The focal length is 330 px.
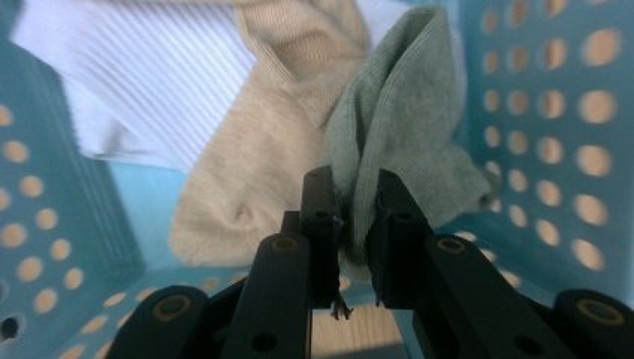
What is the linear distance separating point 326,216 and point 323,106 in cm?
3.4

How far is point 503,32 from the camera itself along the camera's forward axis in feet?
0.385

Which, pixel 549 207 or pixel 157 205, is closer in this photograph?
pixel 549 207

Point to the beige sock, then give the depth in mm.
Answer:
[254, 172], 119 mm

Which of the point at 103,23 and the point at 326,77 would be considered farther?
the point at 103,23

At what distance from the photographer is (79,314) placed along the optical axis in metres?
0.142

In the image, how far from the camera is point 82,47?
12.0 centimetres

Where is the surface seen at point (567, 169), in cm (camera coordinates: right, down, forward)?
(8.1, -0.3, 10.4)

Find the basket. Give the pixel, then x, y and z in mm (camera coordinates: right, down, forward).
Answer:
[539, 150], at (78, -10, 114)

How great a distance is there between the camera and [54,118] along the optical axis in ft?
0.471

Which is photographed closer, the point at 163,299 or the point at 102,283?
the point at 163,299

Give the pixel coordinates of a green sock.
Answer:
(404,112)

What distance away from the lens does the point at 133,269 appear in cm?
16.6

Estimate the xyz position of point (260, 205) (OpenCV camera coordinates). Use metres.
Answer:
(-0.018, 0.009, 0.108)

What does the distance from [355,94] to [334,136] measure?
1.4cm

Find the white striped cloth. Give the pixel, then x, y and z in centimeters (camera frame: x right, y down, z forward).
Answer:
(150, 83), at (-6.5, -3.8, 12.7)

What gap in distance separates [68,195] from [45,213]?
13mm

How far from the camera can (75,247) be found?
0.149 m

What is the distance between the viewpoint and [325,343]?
0.622ft

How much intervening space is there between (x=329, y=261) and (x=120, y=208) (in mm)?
127

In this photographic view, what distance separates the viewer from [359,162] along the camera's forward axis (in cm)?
9.6
